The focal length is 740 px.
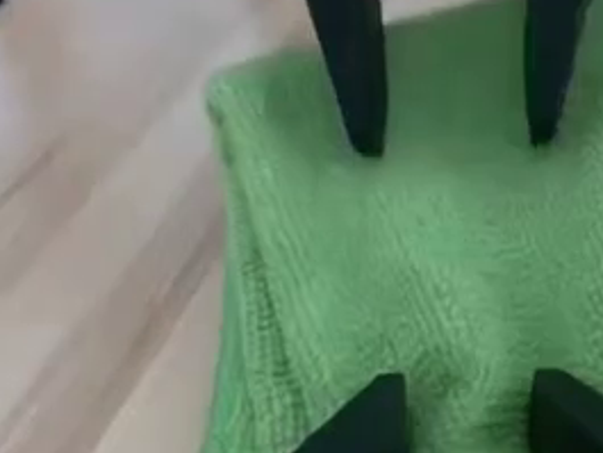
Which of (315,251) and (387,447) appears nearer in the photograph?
(387,447)

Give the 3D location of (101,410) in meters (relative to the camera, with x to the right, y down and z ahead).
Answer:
(-0.036, 0.034, 0.138)

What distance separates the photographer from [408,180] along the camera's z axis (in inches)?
5.49

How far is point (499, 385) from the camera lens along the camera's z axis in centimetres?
10.4

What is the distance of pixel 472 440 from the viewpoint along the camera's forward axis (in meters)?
0.099

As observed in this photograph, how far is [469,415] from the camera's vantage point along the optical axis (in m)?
0.102

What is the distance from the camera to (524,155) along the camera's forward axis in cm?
13.8

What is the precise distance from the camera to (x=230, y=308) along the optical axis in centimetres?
14.1

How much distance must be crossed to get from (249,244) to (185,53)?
126 millimetres

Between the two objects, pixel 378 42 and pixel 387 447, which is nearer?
pixel 387 447

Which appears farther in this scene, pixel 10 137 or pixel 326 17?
pixel 10 137

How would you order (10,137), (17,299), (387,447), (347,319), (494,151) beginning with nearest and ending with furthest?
(387,447), (347,319), (494,151), (17,299), (10,137)

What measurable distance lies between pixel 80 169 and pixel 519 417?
144 mm

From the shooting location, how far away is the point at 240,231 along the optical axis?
14.5 cm

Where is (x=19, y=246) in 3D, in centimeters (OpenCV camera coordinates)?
(-6.6, 0.5, 18.5)

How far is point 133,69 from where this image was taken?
0.812ft

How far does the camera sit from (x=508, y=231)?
4.93 inches

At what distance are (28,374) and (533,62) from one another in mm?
112

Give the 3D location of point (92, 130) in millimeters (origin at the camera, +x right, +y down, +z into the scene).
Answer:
(-59, -27, 222)

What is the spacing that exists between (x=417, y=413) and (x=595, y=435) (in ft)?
0.103

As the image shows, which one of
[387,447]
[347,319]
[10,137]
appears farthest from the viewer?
[10,137]

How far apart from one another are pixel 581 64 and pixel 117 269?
11.0 centimetres

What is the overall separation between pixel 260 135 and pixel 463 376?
2.85 inches
